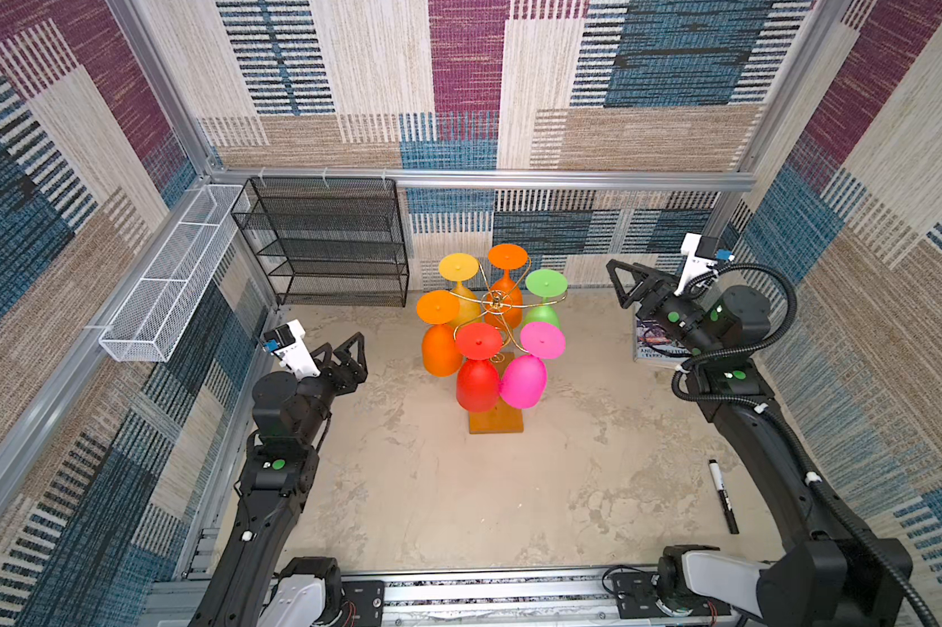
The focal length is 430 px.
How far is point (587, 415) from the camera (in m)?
0.989
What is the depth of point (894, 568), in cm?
36.9
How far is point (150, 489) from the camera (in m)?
0.777
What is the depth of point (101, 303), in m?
0.675
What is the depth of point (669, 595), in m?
0.685
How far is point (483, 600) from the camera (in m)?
0.770
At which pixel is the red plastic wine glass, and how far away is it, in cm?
(478, 384), 75.8 cm
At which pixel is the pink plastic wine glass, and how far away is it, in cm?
(523, 387), 78.4 cm
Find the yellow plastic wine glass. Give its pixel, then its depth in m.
(459, 267), 0.806 m
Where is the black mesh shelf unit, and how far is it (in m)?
(316, 241), 1.126 m
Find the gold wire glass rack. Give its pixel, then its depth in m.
(497, 420), 0.961 m
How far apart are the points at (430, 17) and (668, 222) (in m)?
0.745
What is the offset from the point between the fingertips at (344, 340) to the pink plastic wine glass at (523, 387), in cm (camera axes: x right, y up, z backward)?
31.6, -8.7, -4.1
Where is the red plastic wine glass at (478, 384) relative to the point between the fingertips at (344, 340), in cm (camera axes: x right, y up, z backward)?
23.3, -7.9, -1.5
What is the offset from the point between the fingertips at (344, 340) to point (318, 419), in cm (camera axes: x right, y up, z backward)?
-0.7, -11.5, 11.6
